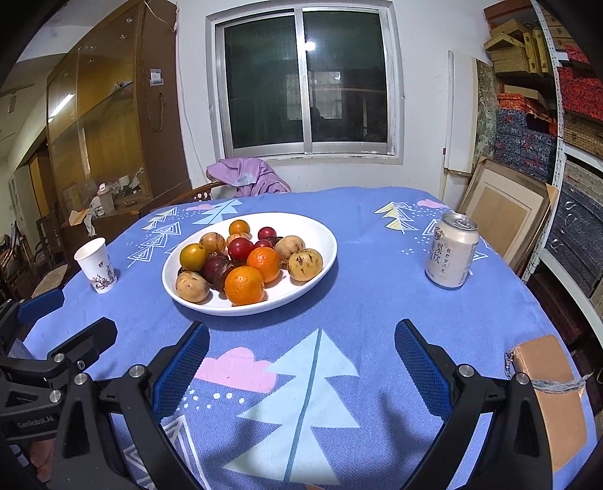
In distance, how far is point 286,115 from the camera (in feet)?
4.245

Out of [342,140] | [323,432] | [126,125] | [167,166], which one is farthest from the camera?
[342,140]

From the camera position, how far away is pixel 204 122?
119.4 centimetres

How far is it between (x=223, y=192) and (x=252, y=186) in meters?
0.401

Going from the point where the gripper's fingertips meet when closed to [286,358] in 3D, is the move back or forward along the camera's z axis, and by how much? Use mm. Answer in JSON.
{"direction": "forward", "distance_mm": 83}

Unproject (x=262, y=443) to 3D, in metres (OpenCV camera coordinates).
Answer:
(-0.032, 0.148, 0.139)

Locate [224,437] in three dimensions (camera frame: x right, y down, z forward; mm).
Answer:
(-66, 150, 142)

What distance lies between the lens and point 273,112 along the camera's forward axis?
1.292 meters

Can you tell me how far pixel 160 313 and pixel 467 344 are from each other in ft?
1.258

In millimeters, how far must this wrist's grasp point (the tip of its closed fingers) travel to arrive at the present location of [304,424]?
103

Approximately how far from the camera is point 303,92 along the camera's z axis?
1.168m

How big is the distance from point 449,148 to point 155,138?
1.736 meters

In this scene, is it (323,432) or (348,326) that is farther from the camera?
(348,326)

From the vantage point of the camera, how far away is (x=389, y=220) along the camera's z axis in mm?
435

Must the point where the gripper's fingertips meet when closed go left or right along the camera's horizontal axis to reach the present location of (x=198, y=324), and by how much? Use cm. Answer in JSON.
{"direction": "left", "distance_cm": 5.2}

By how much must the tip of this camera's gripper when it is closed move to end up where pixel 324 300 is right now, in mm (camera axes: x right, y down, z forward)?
(25, 17, 151)

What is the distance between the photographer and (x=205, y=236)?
13.39 inches

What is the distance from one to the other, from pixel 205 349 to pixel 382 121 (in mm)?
1554

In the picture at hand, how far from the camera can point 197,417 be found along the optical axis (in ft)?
0.508

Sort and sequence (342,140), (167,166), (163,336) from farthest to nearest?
(342,140) > (167,166) > (163,336)

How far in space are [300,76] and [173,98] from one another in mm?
808

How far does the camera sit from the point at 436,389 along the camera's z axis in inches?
2.52

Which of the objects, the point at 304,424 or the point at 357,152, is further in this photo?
the point at 357,152

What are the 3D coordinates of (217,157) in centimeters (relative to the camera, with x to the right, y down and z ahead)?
(-56.2, -65.5, 135.2)

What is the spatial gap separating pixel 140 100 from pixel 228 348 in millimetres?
1289

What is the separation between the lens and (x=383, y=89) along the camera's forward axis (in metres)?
1.116
